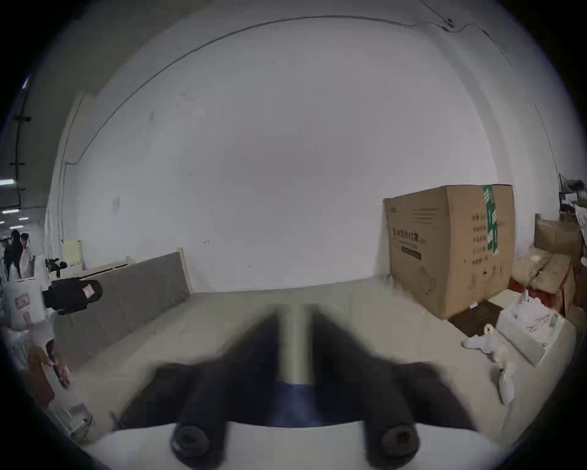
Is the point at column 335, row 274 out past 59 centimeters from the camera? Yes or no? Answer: Yes
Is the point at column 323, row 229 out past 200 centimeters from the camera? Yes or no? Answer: No
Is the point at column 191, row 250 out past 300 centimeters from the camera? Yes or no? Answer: No
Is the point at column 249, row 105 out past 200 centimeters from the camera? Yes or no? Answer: No
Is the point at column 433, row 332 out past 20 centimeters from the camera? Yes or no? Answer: Yes
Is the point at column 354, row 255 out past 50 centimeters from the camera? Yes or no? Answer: Yes
